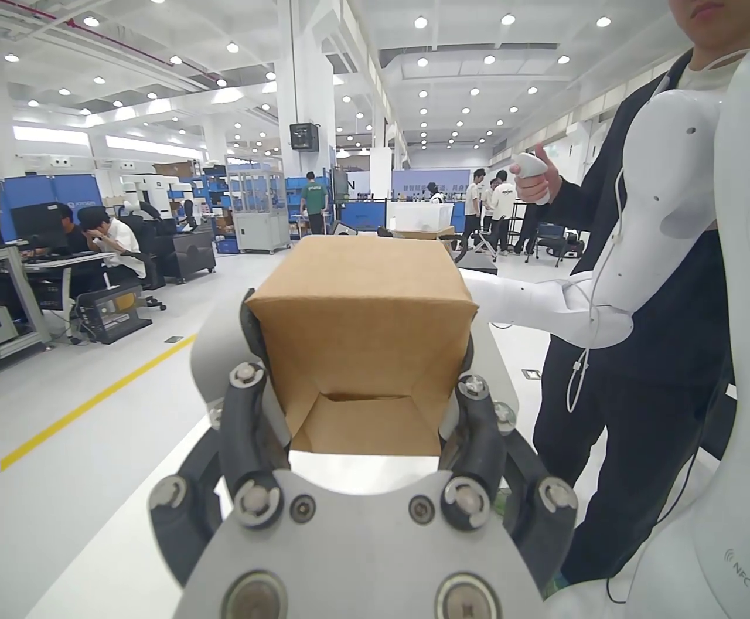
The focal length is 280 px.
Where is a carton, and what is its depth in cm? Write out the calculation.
Location: (365, 323)
Edge pixels: (265, 342), (466, 348)
Apparent size = √((466 − 265)² + (348 − 342)²) = 201 px
Real size ≈ 7.3 cm
Depth = focal length × real size ÷ apparent size = 280 × 7.3 ÷ 201 = 10.2 cm
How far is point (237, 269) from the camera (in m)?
4.961
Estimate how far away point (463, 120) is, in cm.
702.8
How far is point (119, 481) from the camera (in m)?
1.174
